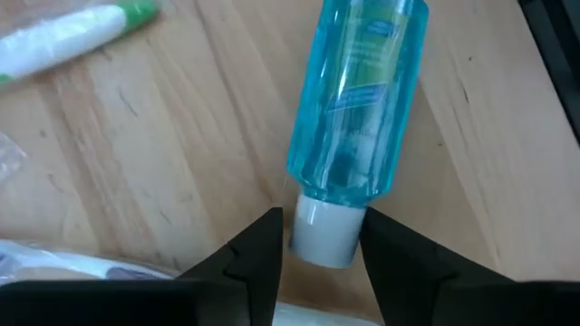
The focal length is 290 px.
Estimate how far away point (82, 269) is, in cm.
11.1
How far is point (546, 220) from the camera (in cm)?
10.3
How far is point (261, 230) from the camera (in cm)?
8.4
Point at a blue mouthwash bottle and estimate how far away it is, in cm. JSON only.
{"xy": [352, 100], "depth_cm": 8.3}
